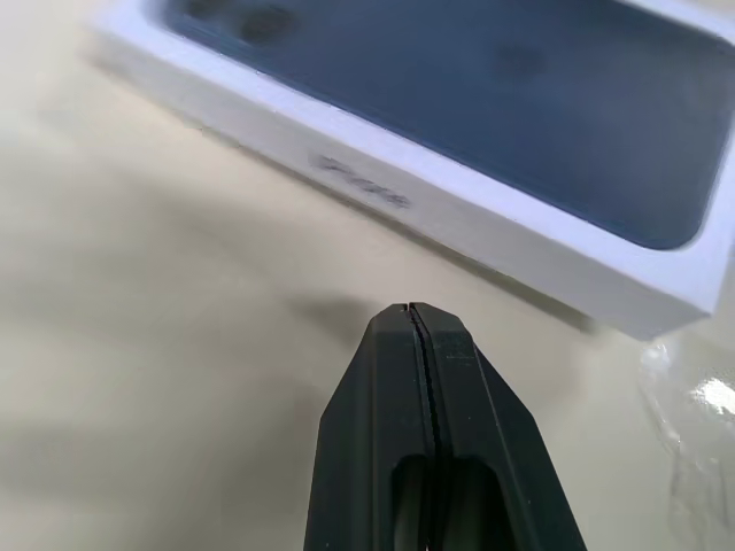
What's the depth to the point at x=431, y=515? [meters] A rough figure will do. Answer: Somewhere near 0.06 m.
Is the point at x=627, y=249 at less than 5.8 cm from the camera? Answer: no
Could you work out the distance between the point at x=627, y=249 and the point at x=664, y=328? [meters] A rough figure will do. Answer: Just about 0.03 m.
